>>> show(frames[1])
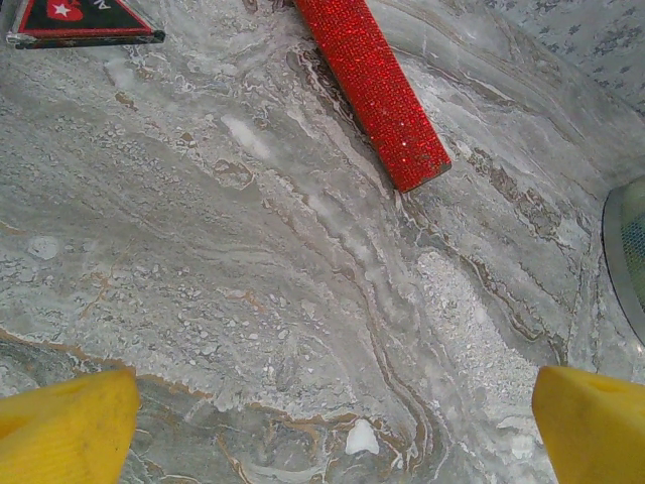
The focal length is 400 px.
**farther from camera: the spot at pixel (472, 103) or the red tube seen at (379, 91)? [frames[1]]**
the spot at pixel (472, 103)

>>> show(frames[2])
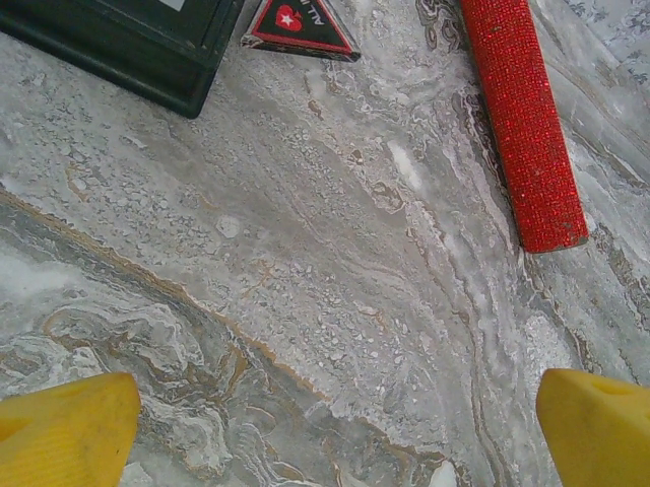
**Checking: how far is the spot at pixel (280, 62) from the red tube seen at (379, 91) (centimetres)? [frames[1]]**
6.7 centimetres

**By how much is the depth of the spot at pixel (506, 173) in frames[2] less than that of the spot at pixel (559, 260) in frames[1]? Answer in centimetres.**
8.3 centimetres

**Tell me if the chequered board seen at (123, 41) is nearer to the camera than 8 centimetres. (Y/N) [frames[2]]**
N

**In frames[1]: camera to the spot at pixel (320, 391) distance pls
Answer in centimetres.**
20.8 centimetres

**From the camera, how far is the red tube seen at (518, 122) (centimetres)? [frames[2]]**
25.3 centimetres

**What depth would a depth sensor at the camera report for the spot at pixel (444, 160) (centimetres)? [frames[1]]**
25.0 centimetres

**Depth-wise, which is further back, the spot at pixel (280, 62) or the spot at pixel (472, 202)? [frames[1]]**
the spot at pixel (472, 202)

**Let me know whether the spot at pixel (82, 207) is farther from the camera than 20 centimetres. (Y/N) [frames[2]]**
N

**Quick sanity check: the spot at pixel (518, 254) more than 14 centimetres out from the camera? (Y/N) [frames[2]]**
Y

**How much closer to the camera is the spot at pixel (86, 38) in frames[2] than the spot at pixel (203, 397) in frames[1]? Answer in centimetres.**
2.7 centimetres

